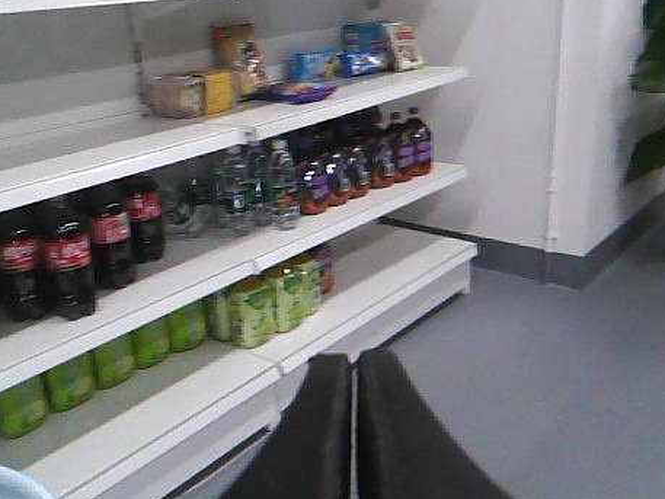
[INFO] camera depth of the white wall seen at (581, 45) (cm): 205
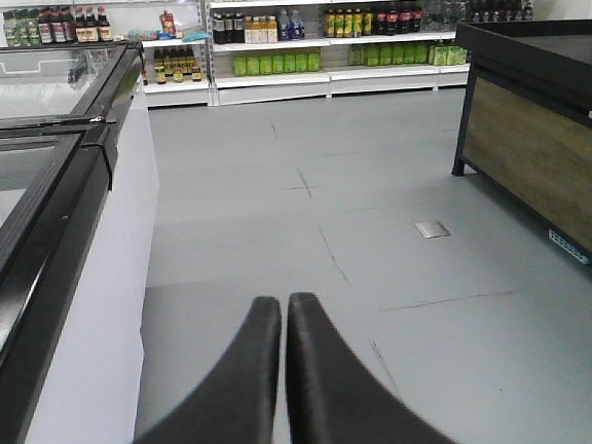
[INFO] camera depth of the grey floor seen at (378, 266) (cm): 196
